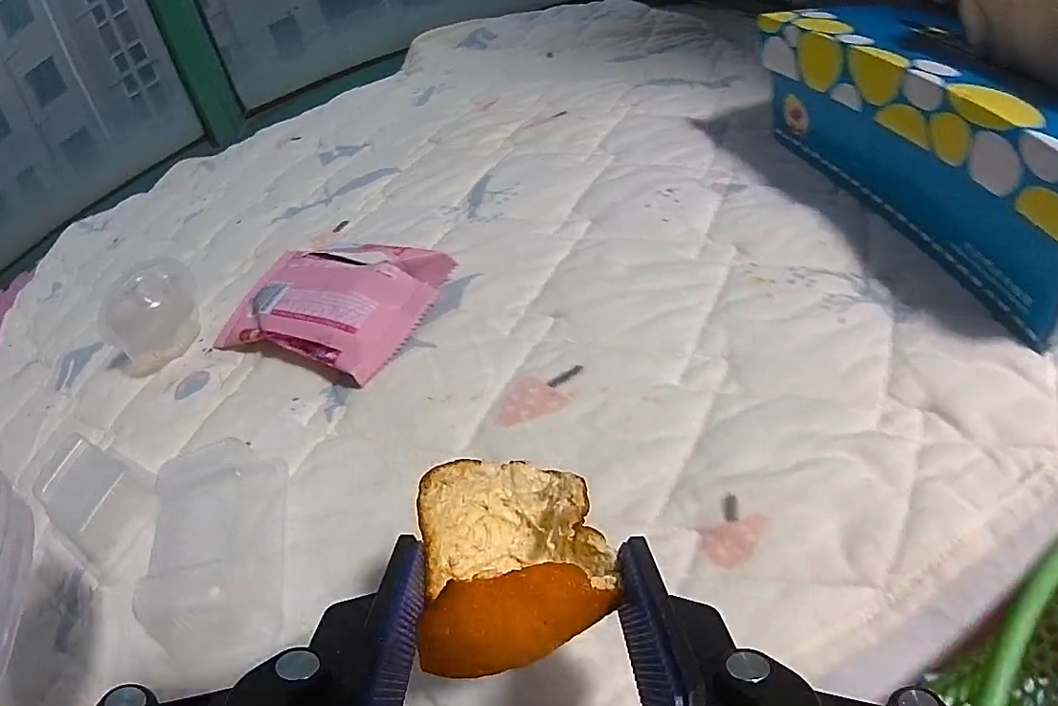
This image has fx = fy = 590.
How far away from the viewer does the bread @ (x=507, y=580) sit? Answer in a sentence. In this image, the depth of the bread @ (x=507, y=580) is roughly 4.1 inches.
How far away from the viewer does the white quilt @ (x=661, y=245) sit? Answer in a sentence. In this image, the depth of the white quilt @ (x=661, y=245) is roughly 10.6 inches.
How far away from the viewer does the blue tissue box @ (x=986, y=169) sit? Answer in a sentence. In this image, the depth of the blue tissue box @ (x=986, y=169) is roughly 6.2 inches.
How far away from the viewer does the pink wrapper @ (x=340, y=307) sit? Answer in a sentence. In this image, the depth of the pink wrapper @ (x=340, y=307) is roughly 10.2 inches.
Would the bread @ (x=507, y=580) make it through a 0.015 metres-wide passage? No
